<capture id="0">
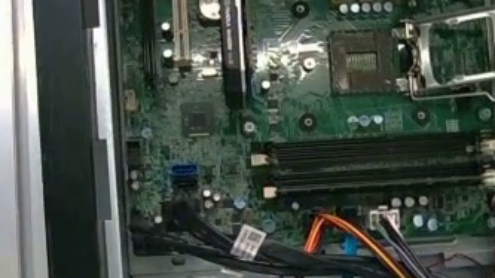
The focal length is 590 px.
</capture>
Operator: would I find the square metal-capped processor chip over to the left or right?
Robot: Right.
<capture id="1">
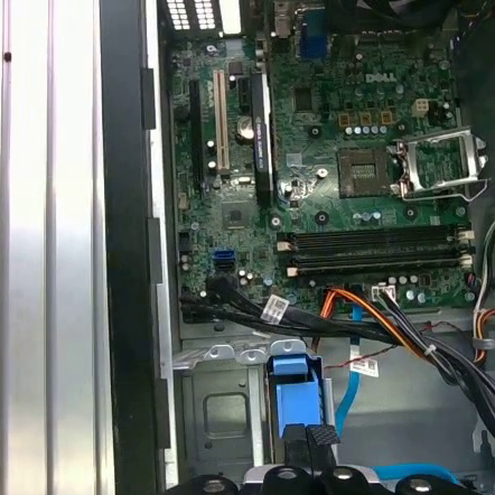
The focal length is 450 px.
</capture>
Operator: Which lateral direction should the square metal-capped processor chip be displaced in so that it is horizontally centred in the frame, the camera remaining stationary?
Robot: Left.
